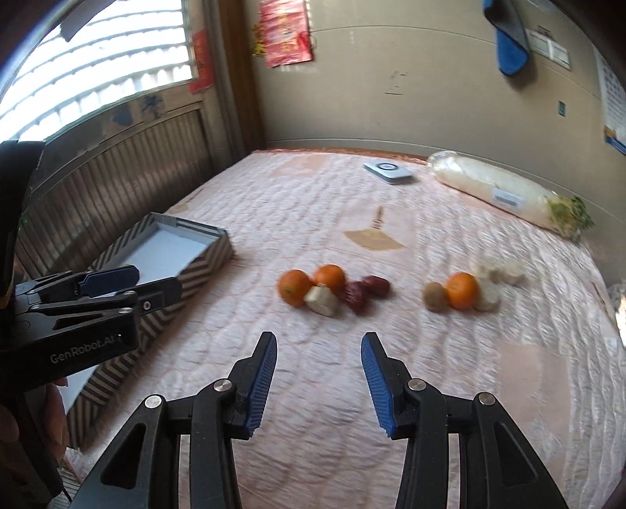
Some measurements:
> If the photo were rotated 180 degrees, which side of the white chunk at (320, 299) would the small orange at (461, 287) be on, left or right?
left
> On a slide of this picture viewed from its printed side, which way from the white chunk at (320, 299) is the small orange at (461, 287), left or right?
right
